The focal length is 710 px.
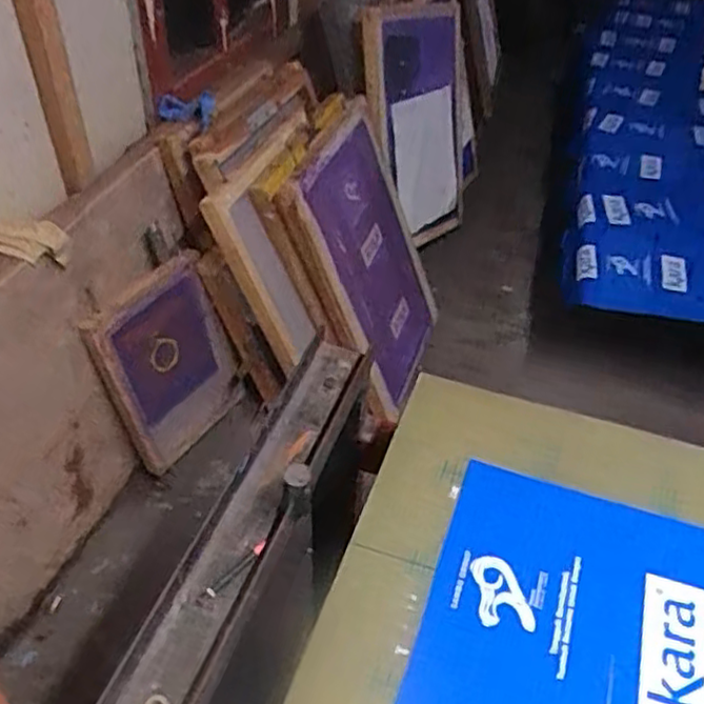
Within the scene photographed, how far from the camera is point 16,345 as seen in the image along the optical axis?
1.226m

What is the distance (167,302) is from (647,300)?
45.50 inches

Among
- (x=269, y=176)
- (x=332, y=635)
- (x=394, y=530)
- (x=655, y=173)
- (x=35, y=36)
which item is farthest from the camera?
(x=655, y=173)

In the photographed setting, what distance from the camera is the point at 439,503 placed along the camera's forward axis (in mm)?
655

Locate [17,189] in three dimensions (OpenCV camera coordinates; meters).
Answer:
(-0.544, -0.263, 1.163)

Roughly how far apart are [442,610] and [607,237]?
5.084 feet

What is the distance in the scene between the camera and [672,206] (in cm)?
204.8

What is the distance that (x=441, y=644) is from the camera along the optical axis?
0.559m

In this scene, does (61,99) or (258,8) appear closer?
(61,99)

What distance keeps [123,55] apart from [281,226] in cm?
42.8

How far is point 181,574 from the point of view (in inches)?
22.88

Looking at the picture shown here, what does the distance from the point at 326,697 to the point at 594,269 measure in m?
1.364

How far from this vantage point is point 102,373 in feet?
4.496

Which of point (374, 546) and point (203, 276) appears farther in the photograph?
point (203, 276)

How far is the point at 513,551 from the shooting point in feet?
2.011

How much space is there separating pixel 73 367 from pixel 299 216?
50.8 centimetres

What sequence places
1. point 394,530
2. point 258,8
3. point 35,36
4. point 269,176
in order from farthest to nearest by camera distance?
point 258,8 → point 269,176 → point 35,36 → point 394,530

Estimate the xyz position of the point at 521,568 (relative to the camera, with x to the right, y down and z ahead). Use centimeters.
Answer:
(14.5, 18.5, 60.6)

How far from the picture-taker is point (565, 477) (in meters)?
0.674

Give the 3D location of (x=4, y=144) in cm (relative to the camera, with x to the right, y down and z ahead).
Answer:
(-54.9, -32.8, 113.3)

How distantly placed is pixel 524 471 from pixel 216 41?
47.44 inches

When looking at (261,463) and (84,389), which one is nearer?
(261,463)

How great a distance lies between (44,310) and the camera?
125.1 cm
